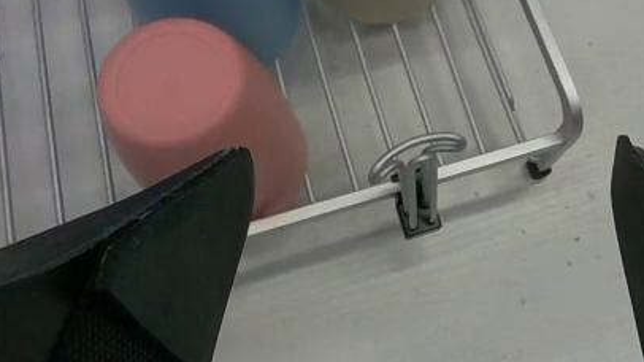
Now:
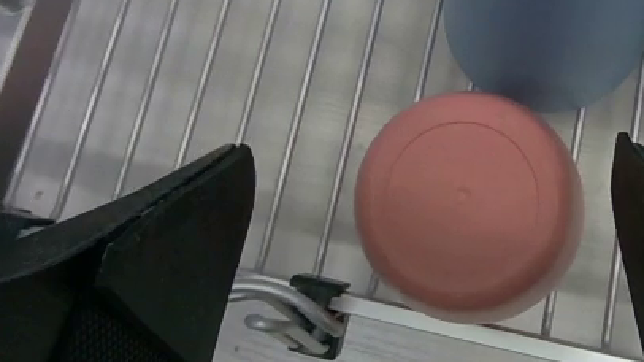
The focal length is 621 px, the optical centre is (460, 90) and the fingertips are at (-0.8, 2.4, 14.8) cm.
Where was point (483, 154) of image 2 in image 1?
[176, 48]
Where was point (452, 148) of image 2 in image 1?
[155, 53]
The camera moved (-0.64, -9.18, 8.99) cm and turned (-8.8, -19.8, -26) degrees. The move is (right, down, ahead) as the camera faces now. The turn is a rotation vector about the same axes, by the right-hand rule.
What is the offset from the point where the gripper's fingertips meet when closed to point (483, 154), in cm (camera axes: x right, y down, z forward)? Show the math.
Match in image 1: (176, 48)
Lens distortion: small
With the camera's turn undone = (176, 48) rotated by (8.8, 19.8, 26) degrees = (461, -109)
Disparity in y = -109 - 154 = -263 px
Pixels from centre = -109 - 90 = -199 px
Depth = (focal length × move down - pixels from centre × move ahead) / disparity = (621 × (-9.18) - (-199) × 8.99) / (-263) = (-5700.78 - (-1789.01)) / (-263) = -3911.77 / (-263) = 14.9 cm
Right of the camera = (x - centre x) × depth / focal length = (483 - 460) × 14.9 / 621 = 0.6 cm
Down from the camera = (y - centre y) × depth / focal length = (154 - 90) × 14.9 / 621 = 1.5 cm
From the fingertips = (right, down, depth) - fingertips = (0.6, 1.5, 14.9) - (-0.8, 2.4, 14.8) = (1.4, -0.9, 0.1) cm
Between the fingers? maybe
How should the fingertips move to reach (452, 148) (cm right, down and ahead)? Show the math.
Match in image 1: (155, 53)
Lens distortion: small
With the camera's turn undone = (155, 53) rotated by (8.8, 19.8, 26) degrees = (442, -112)
Disparity in y = -112 - 148 = -260 px
Pixels from centre = -112 - 90 = -202 px
Depth = (focal length × move down - pixels from centre × move ahead) / disparity = (621 × (-9.18) - (-202) × 8.99) / (-260) = (-5700.78 - (-1815.98)) / (-260) = -3884.8 / (-260) = 14.9 cm
Right of the camera = (x - centre x) × depth / focal length = (452 - 460) × 14.9 / 621 = -0.2 cm
Down from the camera = (y - centre y) × depth / focal length = (148 - 90) × 14.9 / 621 = 1.4 cm
From the fingertips = (right, down, depth) - fingertips = (-0.2, 1.4, 14.9) - (-0.8, 2.4, 14.8) = (0.6, -1.0, 0.1) cm
Between the fingers? maybe
